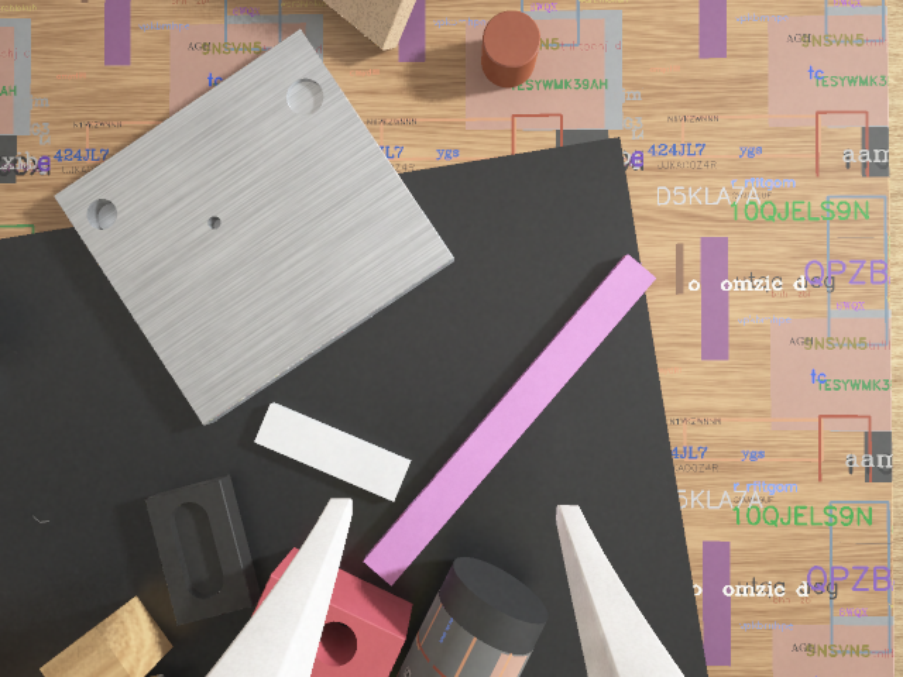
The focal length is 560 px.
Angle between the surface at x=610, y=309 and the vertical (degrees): 90 degrees
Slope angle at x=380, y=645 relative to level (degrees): 0 degrees
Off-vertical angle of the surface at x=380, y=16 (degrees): 48 degrees
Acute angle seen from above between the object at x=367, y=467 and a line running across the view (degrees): 23 degrees
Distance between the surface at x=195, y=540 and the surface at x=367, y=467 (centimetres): 9.5 cm
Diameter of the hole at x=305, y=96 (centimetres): 1.9 cm
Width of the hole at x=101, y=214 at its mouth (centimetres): 1.6 cm
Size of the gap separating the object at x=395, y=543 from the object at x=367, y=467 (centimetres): 0.8 cm
